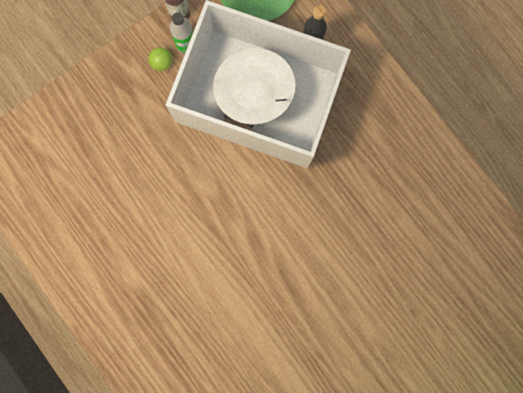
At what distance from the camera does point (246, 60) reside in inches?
61.03

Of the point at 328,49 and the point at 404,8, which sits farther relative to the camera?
the point at 404,8

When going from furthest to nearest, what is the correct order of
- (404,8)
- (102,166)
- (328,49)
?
(404,8) → (102,166) → (328,49)

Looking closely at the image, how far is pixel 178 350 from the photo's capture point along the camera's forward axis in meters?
1.545

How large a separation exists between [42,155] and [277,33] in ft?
2.433

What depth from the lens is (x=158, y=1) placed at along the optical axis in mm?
2477

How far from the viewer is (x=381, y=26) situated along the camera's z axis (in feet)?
8.107

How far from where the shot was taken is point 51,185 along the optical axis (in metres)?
1.597

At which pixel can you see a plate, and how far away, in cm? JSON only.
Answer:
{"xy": [253, 86], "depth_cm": 153.7}

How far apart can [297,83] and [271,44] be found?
0.131 meters

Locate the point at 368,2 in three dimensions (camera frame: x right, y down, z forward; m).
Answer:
(0.470, -0.845, 2.484)

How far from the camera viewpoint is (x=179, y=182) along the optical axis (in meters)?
1.601

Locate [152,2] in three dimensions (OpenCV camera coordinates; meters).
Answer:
(-0.476, -0.843, 2.476)

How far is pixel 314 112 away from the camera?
5.333ft

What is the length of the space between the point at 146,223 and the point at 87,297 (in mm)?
257

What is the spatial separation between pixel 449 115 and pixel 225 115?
125.8 cm

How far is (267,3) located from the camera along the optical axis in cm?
166.3

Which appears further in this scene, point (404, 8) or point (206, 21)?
point (404, 8)
